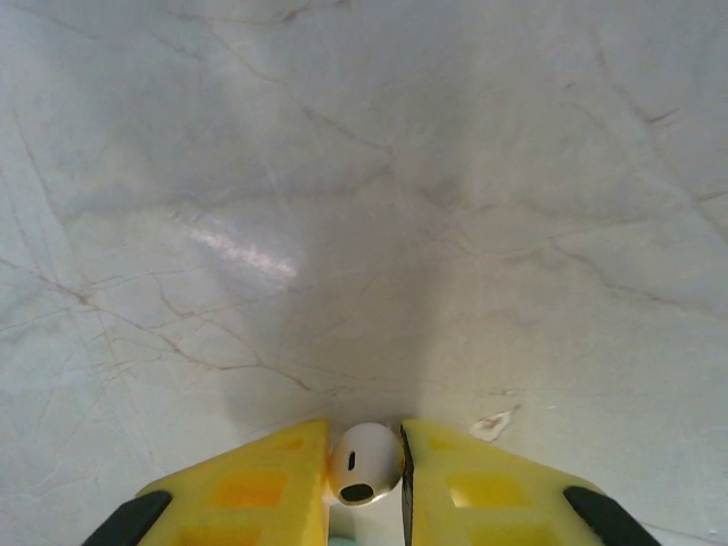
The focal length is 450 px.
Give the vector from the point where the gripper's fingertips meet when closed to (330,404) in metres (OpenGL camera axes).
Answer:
(-0.007, 0.008, -0.001)

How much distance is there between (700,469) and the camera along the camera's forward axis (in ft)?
0.280

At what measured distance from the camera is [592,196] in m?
0.070

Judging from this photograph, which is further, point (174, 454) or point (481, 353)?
point (174, 454)

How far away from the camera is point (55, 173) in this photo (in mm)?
84

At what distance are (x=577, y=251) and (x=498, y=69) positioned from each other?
0.032 meters

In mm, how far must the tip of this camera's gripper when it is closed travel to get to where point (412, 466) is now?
21

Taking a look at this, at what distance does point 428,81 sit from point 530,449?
7.3cm

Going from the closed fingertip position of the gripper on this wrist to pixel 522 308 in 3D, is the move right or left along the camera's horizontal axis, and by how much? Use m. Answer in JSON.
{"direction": "right", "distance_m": 0.028}

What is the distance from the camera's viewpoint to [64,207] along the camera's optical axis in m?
0.087

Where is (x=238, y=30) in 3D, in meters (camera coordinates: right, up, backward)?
(-0.019, 0.038, -0.070)

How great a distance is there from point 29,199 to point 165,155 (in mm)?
32

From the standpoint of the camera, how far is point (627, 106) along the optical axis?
6.5 cm

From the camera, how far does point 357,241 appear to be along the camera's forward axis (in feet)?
0.261

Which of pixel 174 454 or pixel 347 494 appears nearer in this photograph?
pixel 347 494

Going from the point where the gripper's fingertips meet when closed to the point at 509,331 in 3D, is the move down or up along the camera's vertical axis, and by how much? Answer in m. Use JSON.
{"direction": "up", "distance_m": 0.025}

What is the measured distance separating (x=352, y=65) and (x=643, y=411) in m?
0.080

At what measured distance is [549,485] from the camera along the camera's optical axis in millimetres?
64

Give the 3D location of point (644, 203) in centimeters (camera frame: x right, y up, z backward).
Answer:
(4.5, 1.1, -6.9)

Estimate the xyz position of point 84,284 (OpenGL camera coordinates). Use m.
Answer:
(-0.057, -0.002, -0.092)

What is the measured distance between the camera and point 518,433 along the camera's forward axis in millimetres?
89

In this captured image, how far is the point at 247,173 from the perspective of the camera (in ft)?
0.256

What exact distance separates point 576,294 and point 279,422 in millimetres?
65

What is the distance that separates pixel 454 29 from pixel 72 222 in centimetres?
7.8

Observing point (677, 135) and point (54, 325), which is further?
point (54, 325)
